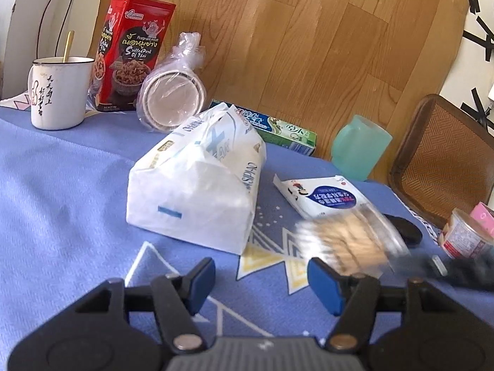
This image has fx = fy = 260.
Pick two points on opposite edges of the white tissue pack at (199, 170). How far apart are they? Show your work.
Actual size ≈ 8.6 cm
Edges: (142, 156), (258, 186)
Apparent size = √((258 - 142)² + (186 - 156)²) = 120 px
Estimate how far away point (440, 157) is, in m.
0.49
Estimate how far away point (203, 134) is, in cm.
16.8
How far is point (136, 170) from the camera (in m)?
0.15
